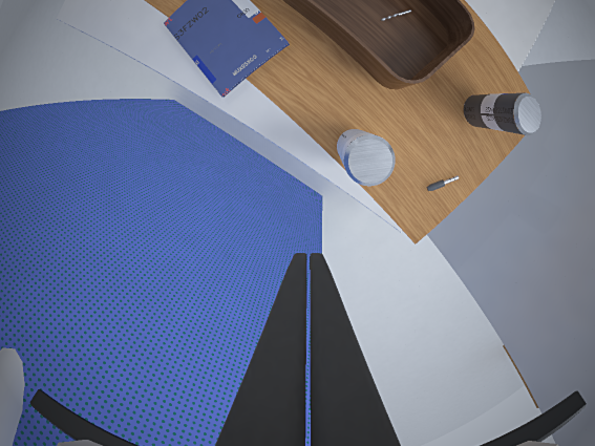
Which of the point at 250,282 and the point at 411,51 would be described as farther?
the point at 250,282

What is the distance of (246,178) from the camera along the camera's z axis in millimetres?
880

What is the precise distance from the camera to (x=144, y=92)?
1.137 m

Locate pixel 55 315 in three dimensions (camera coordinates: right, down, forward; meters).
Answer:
(-0.296, 0.114, 0.194)

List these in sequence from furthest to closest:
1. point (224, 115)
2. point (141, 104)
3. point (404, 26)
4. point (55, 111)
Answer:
point (224, 115) > point (141, 104) > point (55, 111) > point (404, 26)

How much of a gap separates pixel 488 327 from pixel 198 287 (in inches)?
91.16

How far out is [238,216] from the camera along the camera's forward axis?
0.652m

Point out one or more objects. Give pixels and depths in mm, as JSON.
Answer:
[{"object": "bin", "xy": [377, 1], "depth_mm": 260}, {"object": "book", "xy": [225, 34], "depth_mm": 296}, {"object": "can", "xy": [365, 156], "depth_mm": 236}, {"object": "plug", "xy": [441, 184], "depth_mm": 356}]

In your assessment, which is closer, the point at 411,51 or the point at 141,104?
the point at 411,51

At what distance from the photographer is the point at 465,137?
1.086 ft

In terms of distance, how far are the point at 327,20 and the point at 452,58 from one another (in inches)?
8.25

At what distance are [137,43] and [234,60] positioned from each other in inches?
8.25

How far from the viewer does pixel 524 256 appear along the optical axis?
357 mm

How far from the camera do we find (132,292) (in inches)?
11.99

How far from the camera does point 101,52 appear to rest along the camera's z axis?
3.366ft

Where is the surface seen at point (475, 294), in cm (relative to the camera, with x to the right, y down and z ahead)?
(37.8, 15.6, 43.3)

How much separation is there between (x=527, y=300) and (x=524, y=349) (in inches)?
3.65

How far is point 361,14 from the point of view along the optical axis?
272mm
